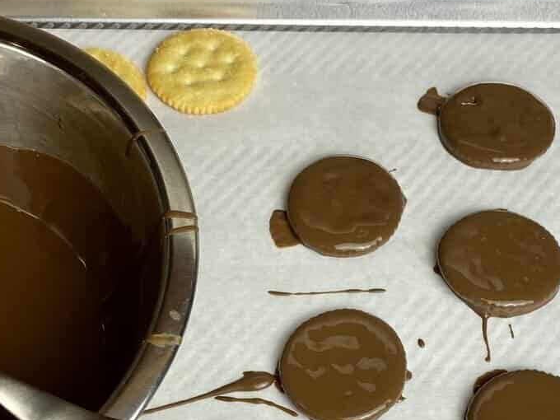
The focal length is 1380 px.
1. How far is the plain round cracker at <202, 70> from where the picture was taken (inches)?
~23.3 inches
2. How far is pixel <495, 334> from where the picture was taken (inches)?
~21.3 inches
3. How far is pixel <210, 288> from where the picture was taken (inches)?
~21.4 inches
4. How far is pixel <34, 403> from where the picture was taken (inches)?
~16.7 inches
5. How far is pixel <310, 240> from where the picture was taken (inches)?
~21.8 inches
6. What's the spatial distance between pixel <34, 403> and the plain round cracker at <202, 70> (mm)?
~220 millimeters
